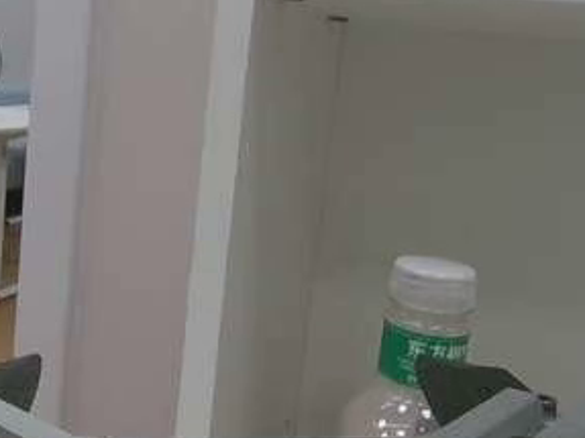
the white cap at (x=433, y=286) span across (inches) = 1.0
